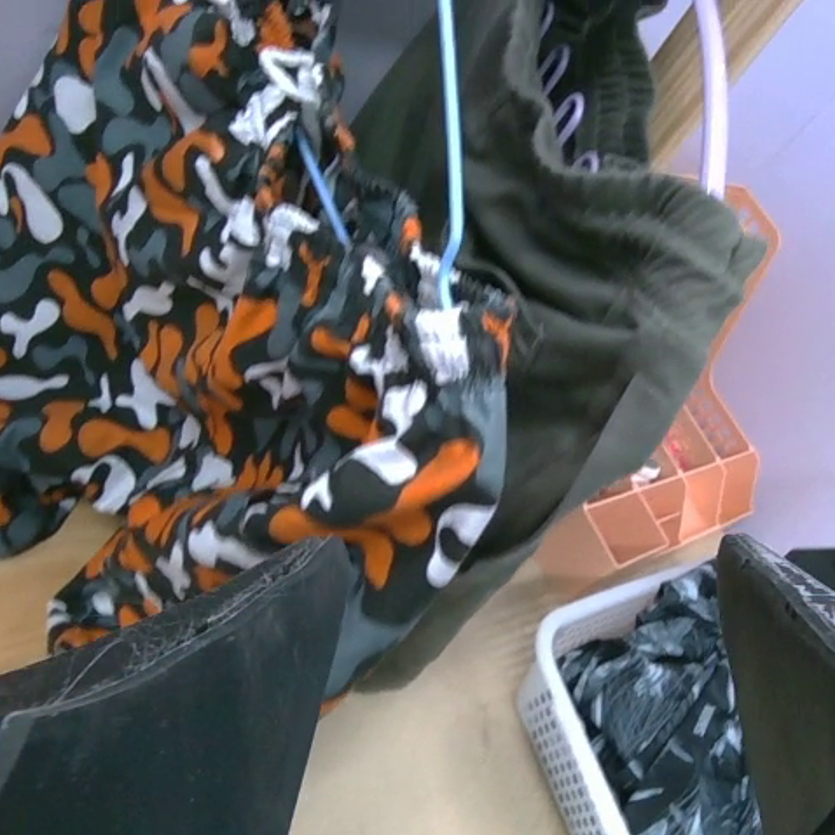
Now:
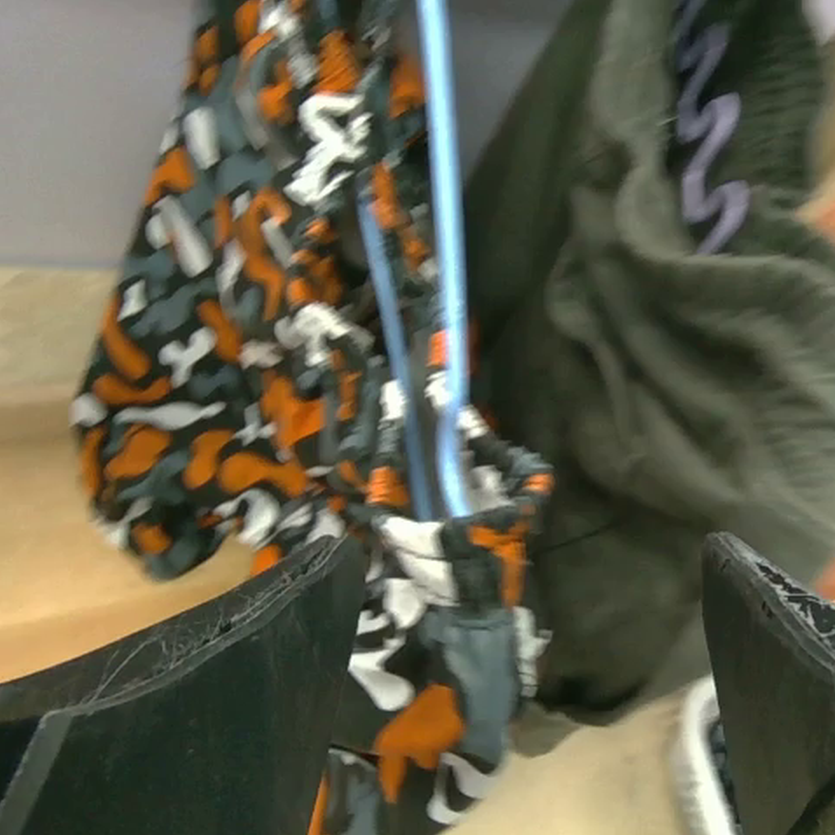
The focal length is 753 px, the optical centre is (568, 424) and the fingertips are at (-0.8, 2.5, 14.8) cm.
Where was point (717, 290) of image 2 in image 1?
[610, 197]
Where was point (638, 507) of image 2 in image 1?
[535, 381]
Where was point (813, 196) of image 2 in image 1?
[648, 165]
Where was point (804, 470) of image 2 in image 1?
[676, 309]
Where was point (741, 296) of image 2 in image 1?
[628, 199]
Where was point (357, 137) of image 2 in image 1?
[309, 83]
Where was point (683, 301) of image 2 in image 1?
[583, 209]
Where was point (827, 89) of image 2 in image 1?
[652, 94]
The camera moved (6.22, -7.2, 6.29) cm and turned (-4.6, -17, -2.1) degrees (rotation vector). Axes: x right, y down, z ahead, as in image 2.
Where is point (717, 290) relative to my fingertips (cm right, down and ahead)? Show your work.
Same point in image 1: (610, 197)
Lens distortion: small
With the camera's turn undone = (610, 197) rotated by (4.6, 17, 2.1) degrees = (861, 117)
Shift in y = 117 - 290 = -173 px
Pixels from centre = 117 - 424 = -307 px
Depth = (focal length × move down - pixels from centre × move ahead) / shift = (753 × (-7.2) - (-307) × 6.29) / (-173) = (-5421.6 - (-1931.03)) / (-173) = -3490.57 / (-173) = 20.2 cm
Right of the camera = (x - centre x) × depth / focal length = (717 - 568) × 20.2 / 753 = 4.0 cm
Down from the camera = (y - centre y) × depth / focal length = (290 - 424) × 20.2 / 753 = -3.6 cm
From the fingertips = (right, down, depth) - fingertips = (4.0, -3.6, 20.2) - (-0.8, 2.5, 14.8) = (4.8, -6.1, 5.4) cm
If I closed now, would that point be between the fingertips? no
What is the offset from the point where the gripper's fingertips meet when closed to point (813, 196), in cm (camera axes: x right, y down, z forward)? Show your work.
Same point in image 1: (648, 165)
Lens distortion: small
With the camera's turn undone = (648, 165) rotated by (4.6, 17, 2.1) degrees = (908, 77)
Shift in y = 77 - 196 = -119 px
Pixels from centre = 77 - 424 = -347 px
Depth = (focal length × move down - pixels from centre × move ahead) / shift = (753 × (-7.2) - (-347) × 6.29) / (-119) = (-5421.6 - (-2182.63)) / (-119) = -3238.97 / (-119) = 27.2 cm
Right of the camera = (x - centre x) × depth / focal length = (813 - 568) × 27.2 / 753 = 8.8 cm
Down from the camera = (y - centre y) × depth / focal length = (196 - 424) × 27.2 / 753 = -8.2 cm
From the fingertips = (right, down, depth) - fingertips = (8.8, -8.2, 27.2) - (-0.8, 2.5, 14.8) = (9.6, -10.7, 12.4) cm
If I closed now, would that point be between the fingertips? no
